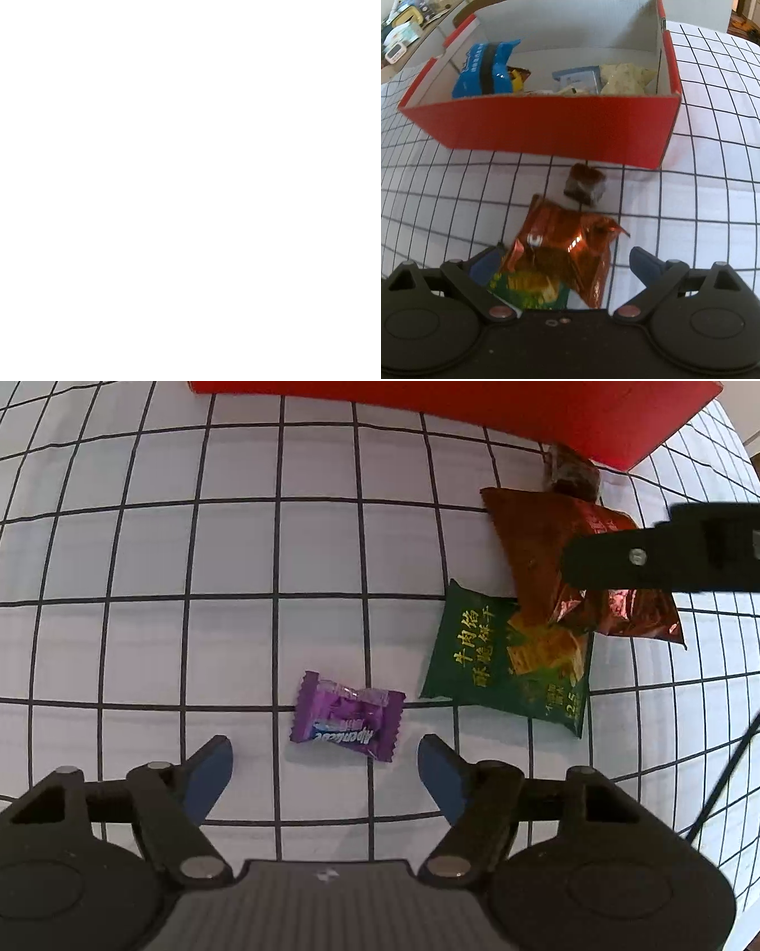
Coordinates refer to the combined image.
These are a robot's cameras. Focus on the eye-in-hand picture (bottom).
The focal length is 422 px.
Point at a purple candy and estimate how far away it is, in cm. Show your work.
Location: (348, 718)
Edge pixels: (295, 705), (399, 727)
Size in the image = sqrt((399 - 295)^2 + (727 - 705)^2) = 106 px
Actual size: about 4.2 cm
Depth = focal length * actual size / size in the image = 422 * 4.2 / 106 = 16.7 cm
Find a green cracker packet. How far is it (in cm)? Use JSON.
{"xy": [505, 656], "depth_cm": 16.5}
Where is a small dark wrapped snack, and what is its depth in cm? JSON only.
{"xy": [573, 471], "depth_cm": 17.7}
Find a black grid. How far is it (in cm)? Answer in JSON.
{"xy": [106, 550], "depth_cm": 17.2}
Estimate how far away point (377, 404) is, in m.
0.199
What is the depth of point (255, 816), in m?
0.156
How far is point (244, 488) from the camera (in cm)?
18.3
